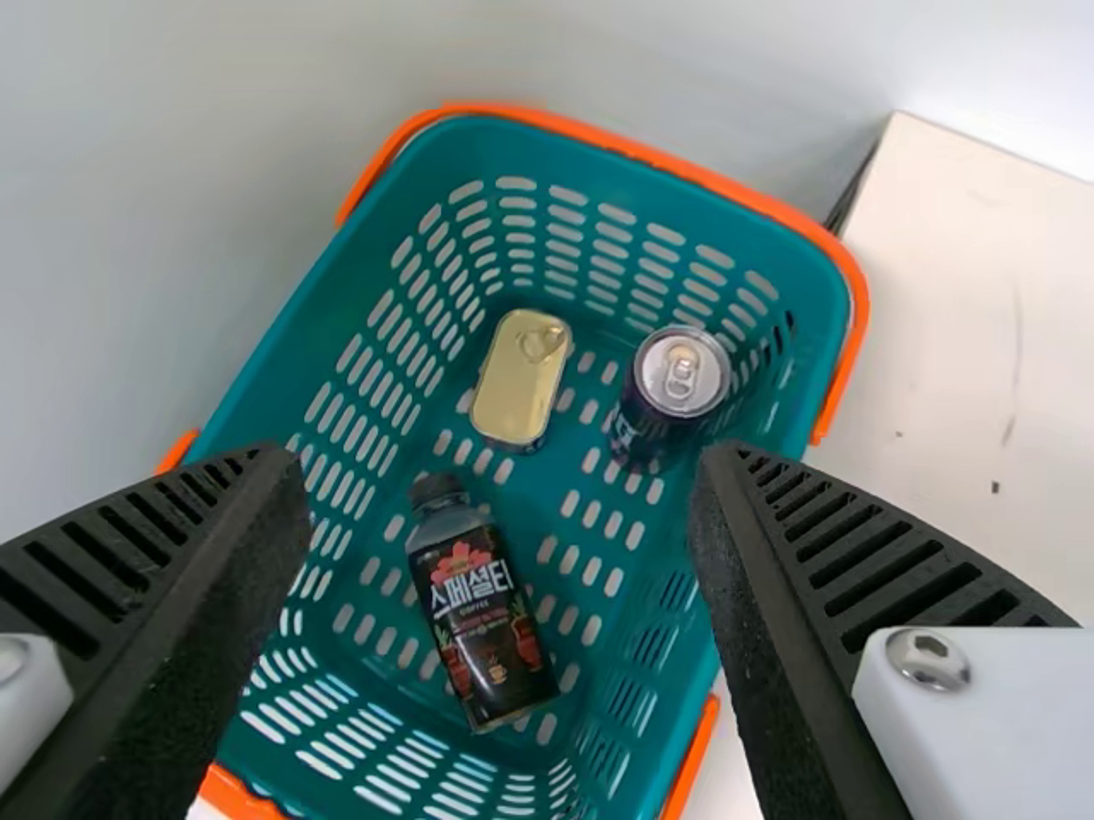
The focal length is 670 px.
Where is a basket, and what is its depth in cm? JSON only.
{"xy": [491, 209], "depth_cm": 45.4}
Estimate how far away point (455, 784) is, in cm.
37.3
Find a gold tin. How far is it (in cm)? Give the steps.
Pixel: (534, 342)
Edges: (499, 447), (541, 313)
Size in pixels = √((541 - 499)² + (447 - 313)²) = 140 px
Actual size ≈ 10.6 cm
Depth = focal length × actual size / size in pixels = 670 × 10.6 / 140 = 50.7 cm
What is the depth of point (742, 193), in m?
0.379
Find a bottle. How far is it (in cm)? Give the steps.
Pixel: (472, 598)
Edges: (427, 477), (516, 717)
Size in pixels = √((516 - 427)² + (717 - 477)²) = 256 px
Actual size ≈ 16.2 cm
Depth = focal length × actual size / size in pixels = 670 × 16.2 / 256 = 42.4 cm
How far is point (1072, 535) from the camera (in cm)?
35.8
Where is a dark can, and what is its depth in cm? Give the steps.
Pixel: (677, 376)
Edges: (624, 378), (709, 417)
Size in pixels = √((709 - 624)² + (417 - 378)²) = 94 px
Actual size ≈ 5.3 cm
Depth = focal length × actual size / size in pixels = 670 × 5.3 / 94 = 37.8 cm
